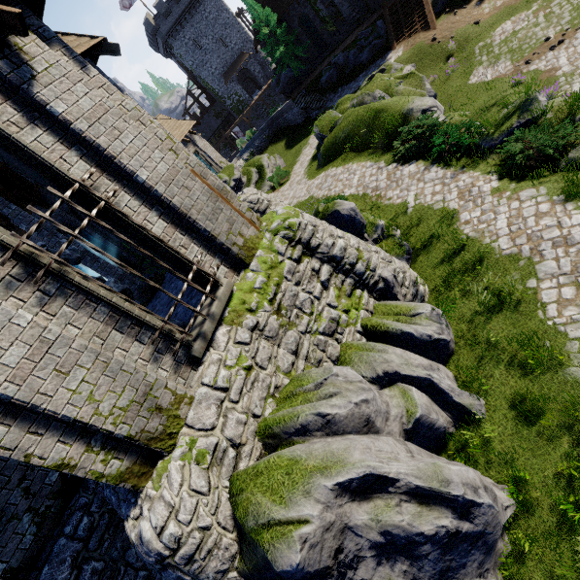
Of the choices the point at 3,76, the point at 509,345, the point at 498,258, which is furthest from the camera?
the point at 498,258

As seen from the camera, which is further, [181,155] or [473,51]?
[473,51]

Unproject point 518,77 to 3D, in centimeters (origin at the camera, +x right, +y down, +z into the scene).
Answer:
(1090, -1018, 1502)

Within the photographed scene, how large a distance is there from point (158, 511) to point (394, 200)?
12.6m

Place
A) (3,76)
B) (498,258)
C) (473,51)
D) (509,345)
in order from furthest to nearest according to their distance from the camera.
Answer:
(473,51) → (498,258) → (509,345) → (3,76)

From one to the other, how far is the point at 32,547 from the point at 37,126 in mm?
7497

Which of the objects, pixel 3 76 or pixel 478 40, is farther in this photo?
pixel 478 40

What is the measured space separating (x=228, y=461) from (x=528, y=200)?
10193 mm

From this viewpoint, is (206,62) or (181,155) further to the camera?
(206,62)

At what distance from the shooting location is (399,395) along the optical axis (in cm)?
655

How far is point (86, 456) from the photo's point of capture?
4.26 meters

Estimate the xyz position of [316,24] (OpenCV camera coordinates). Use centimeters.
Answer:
(279, -2854, 3327)

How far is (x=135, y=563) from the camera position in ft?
20.4

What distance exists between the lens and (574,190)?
8.36 m

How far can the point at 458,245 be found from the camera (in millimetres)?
9522

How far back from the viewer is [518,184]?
9.75m

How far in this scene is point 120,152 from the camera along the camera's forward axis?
540 centimetres

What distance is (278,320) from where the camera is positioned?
261 inches

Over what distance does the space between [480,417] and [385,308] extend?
10.1 feet

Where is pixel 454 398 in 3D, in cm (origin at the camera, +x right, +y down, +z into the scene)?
(357, 237, 687)

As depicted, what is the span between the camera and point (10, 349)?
3.81m

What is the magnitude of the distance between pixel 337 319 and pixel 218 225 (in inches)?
139

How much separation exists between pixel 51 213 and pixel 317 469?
17.3 ft
